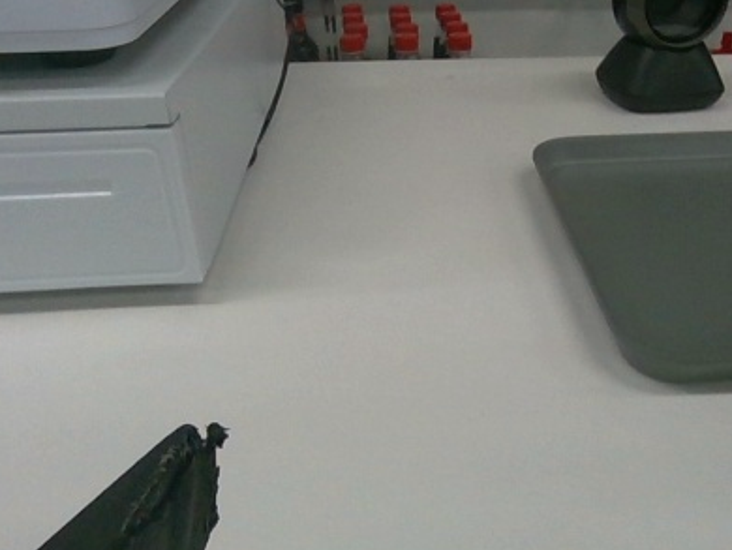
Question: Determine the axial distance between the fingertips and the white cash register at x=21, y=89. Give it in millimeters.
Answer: About 252mm.

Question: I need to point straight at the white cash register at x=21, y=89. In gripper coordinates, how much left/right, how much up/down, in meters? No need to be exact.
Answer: 0.19m left; 0.03m down.

